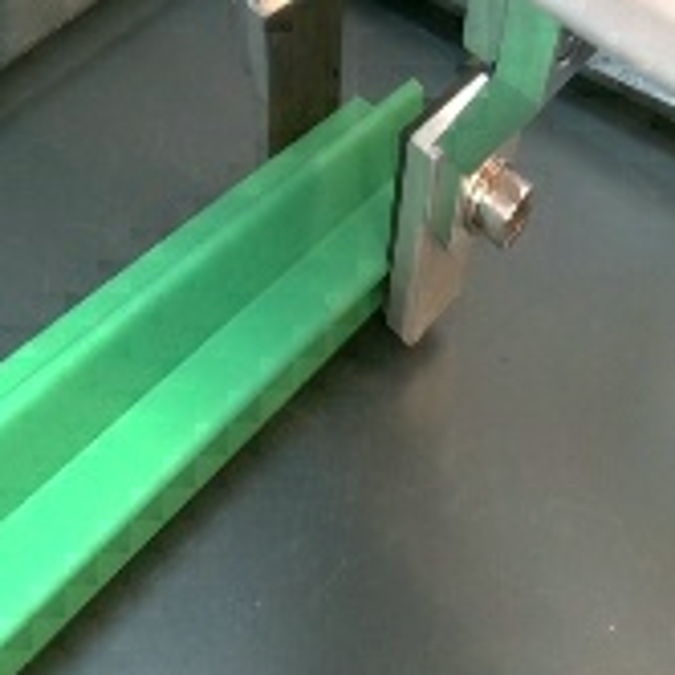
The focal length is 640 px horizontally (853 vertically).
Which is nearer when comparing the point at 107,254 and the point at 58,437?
the point at 58,437

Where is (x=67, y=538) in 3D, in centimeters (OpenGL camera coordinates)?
(-4.5, -2.5, -10.4)

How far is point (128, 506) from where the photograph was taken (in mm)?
108

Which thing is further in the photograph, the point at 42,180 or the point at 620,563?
the point at 42,180

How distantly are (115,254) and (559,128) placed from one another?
13.2 centimetres

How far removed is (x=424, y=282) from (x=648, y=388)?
5.7cm

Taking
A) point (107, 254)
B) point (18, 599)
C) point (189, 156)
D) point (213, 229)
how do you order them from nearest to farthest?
1. point (18, 599)
2. point (213, 229)
3. point (107, 254)
4. point (189, 156)

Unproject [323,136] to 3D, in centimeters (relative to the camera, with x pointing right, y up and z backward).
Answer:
(-0.3, 3.3, -14.2)

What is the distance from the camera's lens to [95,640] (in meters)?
0.108

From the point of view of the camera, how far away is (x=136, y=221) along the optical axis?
0.161 meters

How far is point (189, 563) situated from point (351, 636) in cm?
3.2

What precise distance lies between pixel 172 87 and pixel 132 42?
23 mm

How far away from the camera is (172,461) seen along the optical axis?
0.112 metres

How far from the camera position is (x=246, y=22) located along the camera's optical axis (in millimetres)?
139

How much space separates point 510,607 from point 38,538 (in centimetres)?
8.4

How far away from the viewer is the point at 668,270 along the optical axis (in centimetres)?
16.8

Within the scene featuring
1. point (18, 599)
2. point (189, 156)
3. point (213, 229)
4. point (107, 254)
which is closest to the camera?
point (18, 599)

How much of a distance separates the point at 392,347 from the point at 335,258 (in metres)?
0.021

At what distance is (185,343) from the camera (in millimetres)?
122

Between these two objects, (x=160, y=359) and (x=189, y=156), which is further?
(x=189, y=156)

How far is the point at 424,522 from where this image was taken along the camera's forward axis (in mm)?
126

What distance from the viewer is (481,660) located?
0.369 feet

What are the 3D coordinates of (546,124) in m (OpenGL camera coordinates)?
(0.063, 0.049, -0.197)
